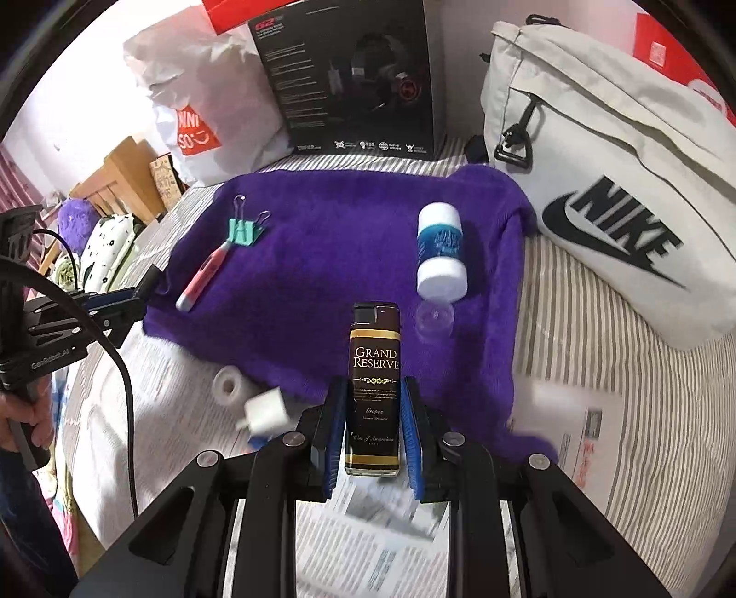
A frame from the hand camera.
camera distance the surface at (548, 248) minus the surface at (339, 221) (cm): -4.6
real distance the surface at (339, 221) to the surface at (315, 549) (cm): 28.2
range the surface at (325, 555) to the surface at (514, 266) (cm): 23.8
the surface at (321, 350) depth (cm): 20.6
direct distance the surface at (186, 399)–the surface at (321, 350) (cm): 14.1
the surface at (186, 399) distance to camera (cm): 20.7
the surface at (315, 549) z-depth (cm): 13.7
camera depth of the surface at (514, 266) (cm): 18.2
